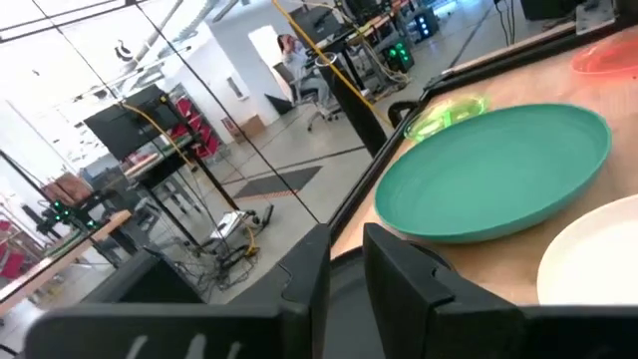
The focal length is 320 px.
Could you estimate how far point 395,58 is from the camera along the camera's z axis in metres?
4.38

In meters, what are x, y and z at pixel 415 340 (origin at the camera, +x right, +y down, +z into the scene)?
(0.020, 0.033, 0.068)

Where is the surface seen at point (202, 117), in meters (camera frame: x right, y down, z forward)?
(-1.745, -0.963, 4.735)

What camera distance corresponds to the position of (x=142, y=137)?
2.13 m

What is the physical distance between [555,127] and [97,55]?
16.140 ft

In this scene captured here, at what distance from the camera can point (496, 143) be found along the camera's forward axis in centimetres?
41.8

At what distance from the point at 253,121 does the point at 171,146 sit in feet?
11.61

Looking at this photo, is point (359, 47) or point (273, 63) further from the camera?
point (273, 63)

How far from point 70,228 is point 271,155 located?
304.4cm

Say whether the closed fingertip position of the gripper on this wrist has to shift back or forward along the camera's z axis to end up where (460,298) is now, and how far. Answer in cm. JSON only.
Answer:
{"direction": "back", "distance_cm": 5.2}

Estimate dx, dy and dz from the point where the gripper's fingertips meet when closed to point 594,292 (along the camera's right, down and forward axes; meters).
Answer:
(0.183, 0.059, 0.116)

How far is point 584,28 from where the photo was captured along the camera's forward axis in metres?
0.56

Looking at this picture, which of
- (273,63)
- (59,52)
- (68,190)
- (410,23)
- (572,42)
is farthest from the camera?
(273,63)

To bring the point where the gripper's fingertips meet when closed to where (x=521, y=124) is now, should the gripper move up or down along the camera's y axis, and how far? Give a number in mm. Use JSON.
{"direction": "up", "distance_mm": 94}

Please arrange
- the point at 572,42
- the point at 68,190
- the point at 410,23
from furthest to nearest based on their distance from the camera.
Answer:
1. the point at 410,23
2. the point at 68,190
3. the point at 572,42

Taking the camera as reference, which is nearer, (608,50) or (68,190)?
(608,50)

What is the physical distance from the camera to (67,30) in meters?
3.71

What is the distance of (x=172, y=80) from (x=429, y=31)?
3.85 meters

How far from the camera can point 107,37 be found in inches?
158.23

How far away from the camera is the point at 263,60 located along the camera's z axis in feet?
18.06

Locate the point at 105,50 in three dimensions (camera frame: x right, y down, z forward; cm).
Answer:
(-271.3, -165.9, 400.3)

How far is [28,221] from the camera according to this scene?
2609mm

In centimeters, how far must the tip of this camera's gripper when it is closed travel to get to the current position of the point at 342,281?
27.8

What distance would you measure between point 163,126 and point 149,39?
2875 millimetres

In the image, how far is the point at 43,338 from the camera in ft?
0.12

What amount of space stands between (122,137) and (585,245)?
93.29 inches

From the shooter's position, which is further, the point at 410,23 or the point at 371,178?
the point at 410,23
